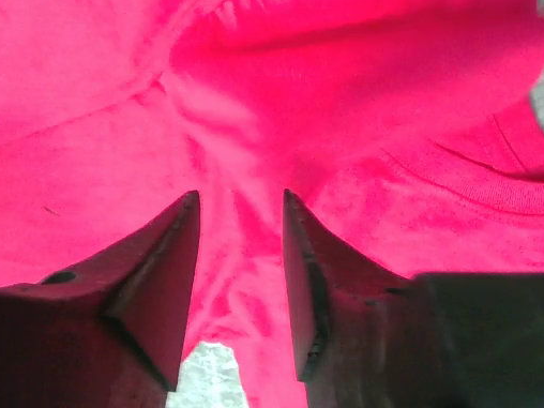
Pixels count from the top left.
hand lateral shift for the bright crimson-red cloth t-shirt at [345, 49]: Right by 5 cm.
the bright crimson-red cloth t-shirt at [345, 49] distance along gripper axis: 9 cm.
